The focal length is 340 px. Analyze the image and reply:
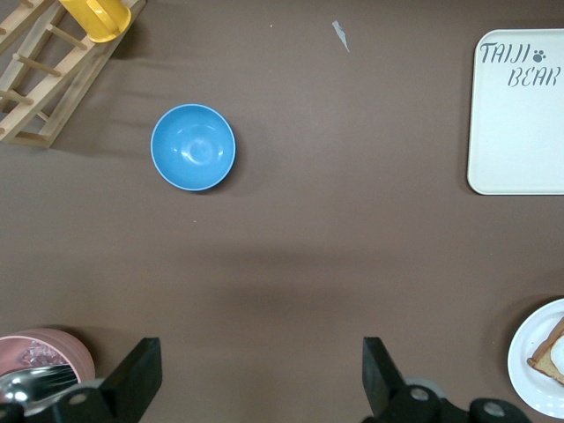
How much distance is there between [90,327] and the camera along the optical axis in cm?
63.1

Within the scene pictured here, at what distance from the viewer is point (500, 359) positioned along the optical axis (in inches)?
24.26

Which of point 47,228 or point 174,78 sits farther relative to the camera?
point 47,228

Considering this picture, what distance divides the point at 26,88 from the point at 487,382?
3.183ft

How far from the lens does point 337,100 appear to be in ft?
1.872

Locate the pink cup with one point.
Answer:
(43,352)

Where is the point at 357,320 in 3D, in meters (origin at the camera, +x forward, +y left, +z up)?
(0.615, -0.131, -0.189)

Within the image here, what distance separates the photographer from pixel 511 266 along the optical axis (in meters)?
0.596

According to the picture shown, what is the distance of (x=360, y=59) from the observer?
0.562 m

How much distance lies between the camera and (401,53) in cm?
55.9

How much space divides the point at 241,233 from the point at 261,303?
131 mm

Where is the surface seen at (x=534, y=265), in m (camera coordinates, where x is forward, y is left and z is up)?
(0.595, -0.439, -0.088)

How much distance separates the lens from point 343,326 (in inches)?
24.27

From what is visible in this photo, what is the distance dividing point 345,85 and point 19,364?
75.4cm

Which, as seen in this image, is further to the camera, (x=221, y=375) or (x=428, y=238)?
(x=221, y=375)

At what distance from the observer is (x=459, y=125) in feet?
1.872

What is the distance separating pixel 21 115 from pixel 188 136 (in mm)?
238
